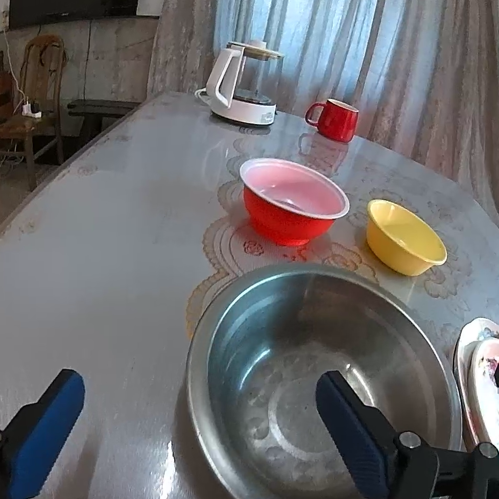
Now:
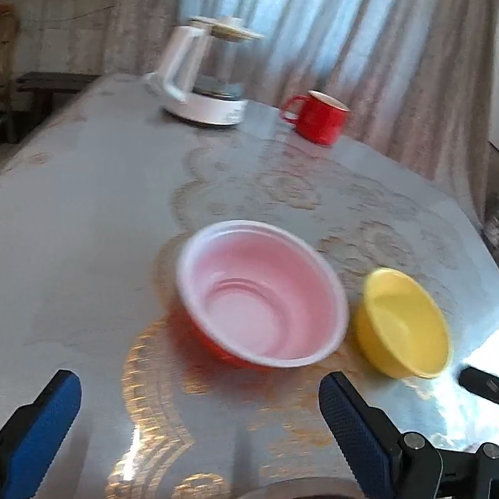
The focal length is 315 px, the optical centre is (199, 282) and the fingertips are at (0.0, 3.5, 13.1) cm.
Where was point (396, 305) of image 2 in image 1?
[400, 230]
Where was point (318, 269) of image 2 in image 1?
[331, 187]
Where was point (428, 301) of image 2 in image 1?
[428, 228]
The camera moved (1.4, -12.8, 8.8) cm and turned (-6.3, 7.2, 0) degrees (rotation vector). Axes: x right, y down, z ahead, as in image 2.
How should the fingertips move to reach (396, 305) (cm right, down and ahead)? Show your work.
Match in image 1: (400, 230)
Lens distortion: too large to triangulate
Depth ≈ 27.9 cm
Right of the camera ≈ 20.3 cm
Down from the camera ≈ 2.4 cm
Offset = (right, down, depth) − fingertips = (20.3, 2.4, 27.9) − (0.0, 3.5, 13.1) = (20.3, -1.1, 14.8) cm
If I closed now, would that point be between the fingertips? no
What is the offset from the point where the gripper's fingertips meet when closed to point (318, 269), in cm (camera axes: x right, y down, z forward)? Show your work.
Match in image 1: (331, 187)
Lens distortion: too large to triangulate
Depth ≈ 22.2 cm
Right of the camera ≈ 8.8 cm
Down from the camera ≈ -1.0 cm
Offset = (right, down, depth) − fingertips = (8.8, -1.0, 22.2) − (0.0, 3.5, 13.1) = (8.8, -4.5, 9.1) cm
If I closed now, would that point be between the fingertips? no
